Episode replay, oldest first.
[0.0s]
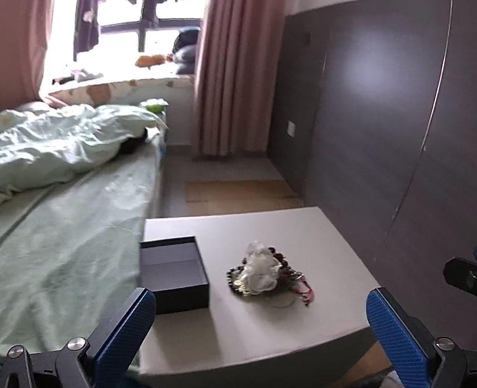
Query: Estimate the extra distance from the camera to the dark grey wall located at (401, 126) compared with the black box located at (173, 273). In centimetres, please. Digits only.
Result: 33
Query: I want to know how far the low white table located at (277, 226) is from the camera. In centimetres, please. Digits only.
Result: 58
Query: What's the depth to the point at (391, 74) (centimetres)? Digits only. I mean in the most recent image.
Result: 73
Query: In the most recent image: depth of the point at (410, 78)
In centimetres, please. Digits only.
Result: 64
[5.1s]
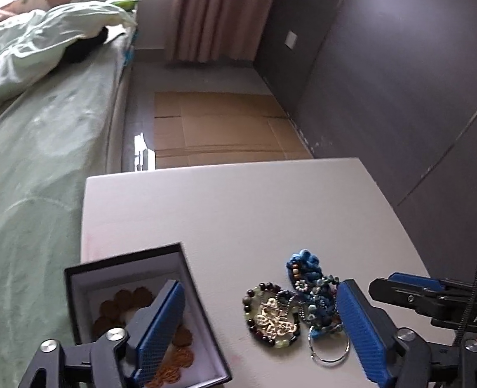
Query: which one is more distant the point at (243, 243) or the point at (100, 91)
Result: point at (100, 91)
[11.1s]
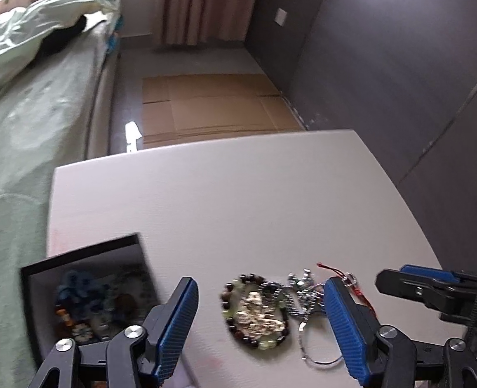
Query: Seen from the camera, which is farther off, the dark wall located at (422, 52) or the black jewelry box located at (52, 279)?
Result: dark wall
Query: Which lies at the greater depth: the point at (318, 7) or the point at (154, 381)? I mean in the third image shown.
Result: point at (318, 7)
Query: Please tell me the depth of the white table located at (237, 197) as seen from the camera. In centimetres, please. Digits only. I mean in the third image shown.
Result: 27
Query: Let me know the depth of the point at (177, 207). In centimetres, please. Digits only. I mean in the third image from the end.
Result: 141
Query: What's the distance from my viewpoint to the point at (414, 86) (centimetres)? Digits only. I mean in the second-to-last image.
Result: 58
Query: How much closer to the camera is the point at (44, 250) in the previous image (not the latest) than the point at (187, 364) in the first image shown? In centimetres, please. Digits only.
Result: 7
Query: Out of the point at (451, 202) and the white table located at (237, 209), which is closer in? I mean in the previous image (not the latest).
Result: white table located at (237, 209)
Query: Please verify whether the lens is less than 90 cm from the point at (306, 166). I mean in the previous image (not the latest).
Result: Yep.
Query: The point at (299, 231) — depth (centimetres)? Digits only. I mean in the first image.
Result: 57
